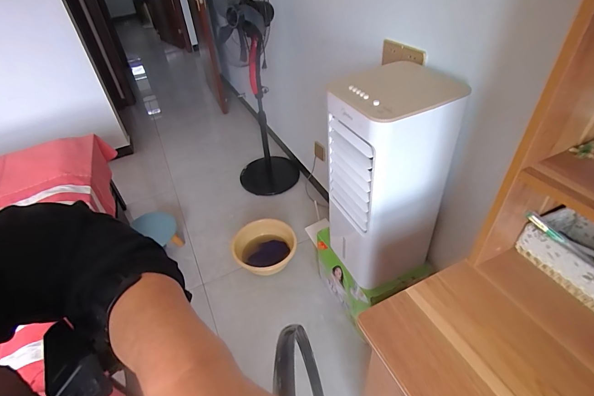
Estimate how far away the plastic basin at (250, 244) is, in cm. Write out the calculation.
Edges: (231, 246), (296, 246)
Actual size ≈ 32.1 cm
Size in the image = 296 - 231 = 65 px
Focal length ≈ 330 px
Distance from the camera = focal length · actual size / size in the image = 330 · 32.1 / 65 = 163.0 cm
